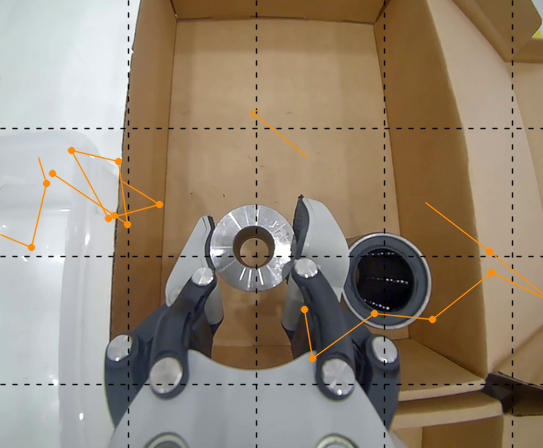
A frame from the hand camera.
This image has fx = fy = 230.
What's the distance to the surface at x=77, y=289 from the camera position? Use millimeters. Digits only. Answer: 92
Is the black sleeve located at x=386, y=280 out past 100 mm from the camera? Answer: yes
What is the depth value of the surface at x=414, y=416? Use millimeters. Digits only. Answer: 120
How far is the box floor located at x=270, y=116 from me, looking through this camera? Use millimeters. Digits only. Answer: 206
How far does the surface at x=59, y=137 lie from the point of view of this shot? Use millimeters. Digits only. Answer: 97
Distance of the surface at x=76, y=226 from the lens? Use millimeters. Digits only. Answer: 95
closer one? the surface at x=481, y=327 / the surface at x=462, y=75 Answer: surface at x=481, y=327
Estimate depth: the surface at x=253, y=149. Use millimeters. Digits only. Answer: 201
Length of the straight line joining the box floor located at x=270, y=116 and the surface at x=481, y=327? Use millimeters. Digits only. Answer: 216
